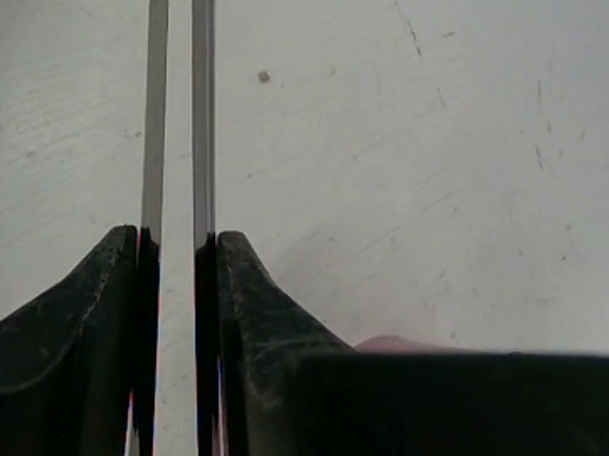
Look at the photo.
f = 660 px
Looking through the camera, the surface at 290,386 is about four centimetres away.
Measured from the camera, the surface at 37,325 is nine centimetres away.
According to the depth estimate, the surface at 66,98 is twenty-two centimetres from the camera.
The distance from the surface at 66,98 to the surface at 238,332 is seventeen centimetres.
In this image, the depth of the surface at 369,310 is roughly thirty-three centimetres.
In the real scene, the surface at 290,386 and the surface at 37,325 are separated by six centimetres, point to point.
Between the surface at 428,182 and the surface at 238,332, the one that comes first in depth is the surface at 238,332.
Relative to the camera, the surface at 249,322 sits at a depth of nine centimetres.
